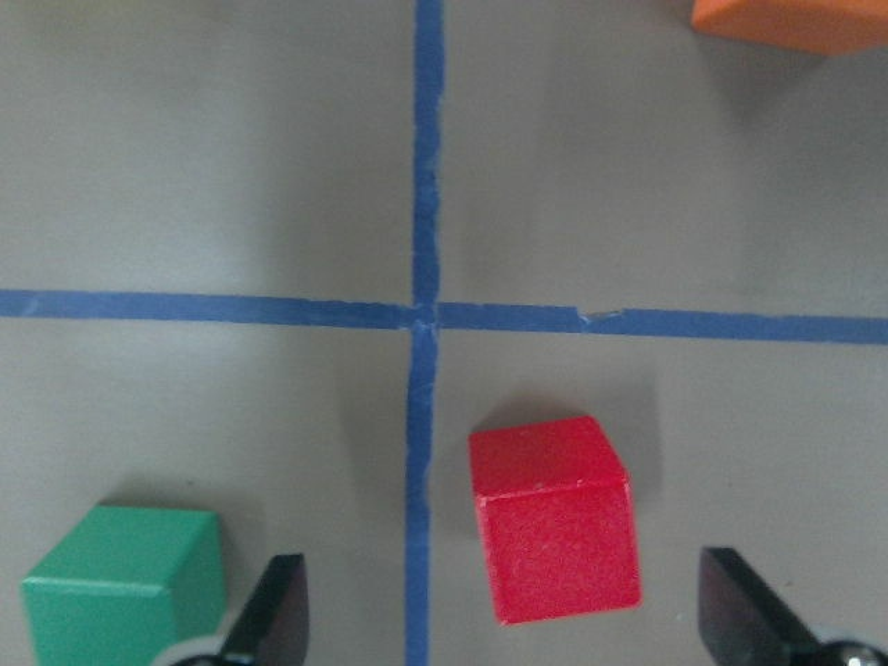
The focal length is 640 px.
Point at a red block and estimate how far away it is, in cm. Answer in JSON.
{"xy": [550, 482], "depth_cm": 20.7}
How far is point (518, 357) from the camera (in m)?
0.243
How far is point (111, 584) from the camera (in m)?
0.212
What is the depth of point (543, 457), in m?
0.224
